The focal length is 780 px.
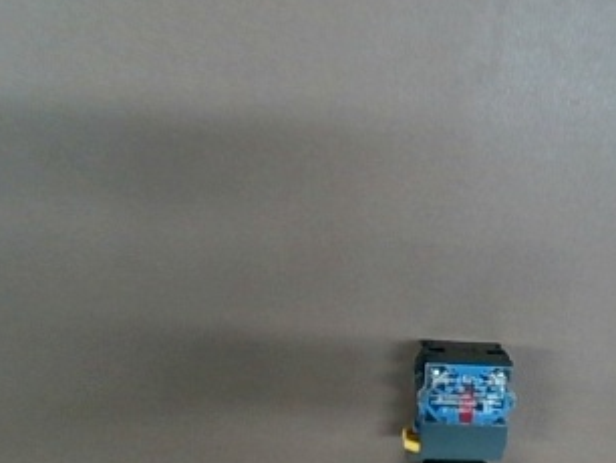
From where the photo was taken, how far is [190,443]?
322mm

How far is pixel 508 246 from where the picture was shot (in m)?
0.290

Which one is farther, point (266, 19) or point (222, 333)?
point (222, 333)

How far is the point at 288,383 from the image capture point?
1.023ft

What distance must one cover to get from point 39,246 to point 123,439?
83mm

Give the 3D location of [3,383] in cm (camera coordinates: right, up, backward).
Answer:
(-11.9, -6.1, -32.8)

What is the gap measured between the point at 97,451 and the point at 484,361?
0.533 ft

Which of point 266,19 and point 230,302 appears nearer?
point 266,19

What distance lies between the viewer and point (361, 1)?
0.282 meters

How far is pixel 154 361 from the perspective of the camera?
0.318 metres

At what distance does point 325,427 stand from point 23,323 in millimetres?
124

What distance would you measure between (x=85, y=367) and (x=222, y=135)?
10.8 centimetres

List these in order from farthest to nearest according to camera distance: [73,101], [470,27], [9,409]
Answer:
[9,409] > [73,101] > [470,27]

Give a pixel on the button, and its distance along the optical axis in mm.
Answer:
(457,421), 275 mm

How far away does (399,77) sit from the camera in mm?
285

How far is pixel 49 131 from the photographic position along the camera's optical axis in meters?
0.307

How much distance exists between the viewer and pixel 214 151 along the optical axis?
0.983 feet

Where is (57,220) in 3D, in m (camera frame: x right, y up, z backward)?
(-0.093, 0.004, -0.313)
